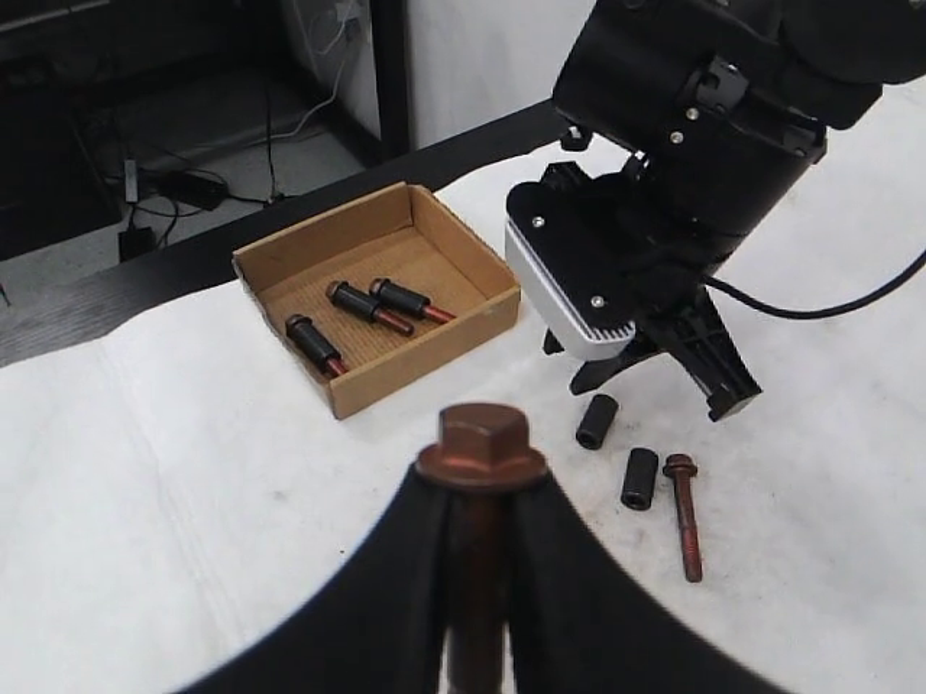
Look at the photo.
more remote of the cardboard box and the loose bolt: the cardboard box
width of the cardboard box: 16.3cm
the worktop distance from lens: 44.1cm
